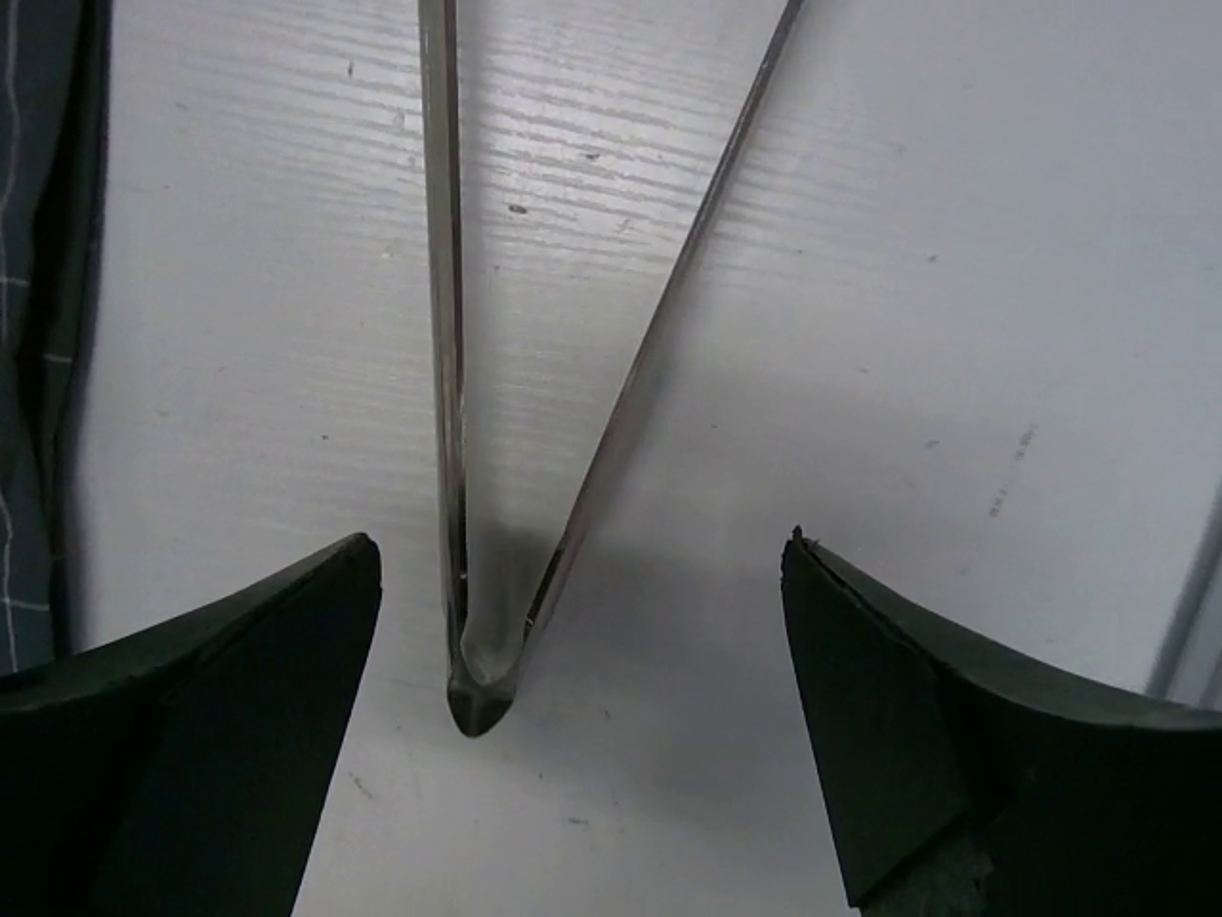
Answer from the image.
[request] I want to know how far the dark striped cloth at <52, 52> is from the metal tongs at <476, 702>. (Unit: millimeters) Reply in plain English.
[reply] approx 192mm
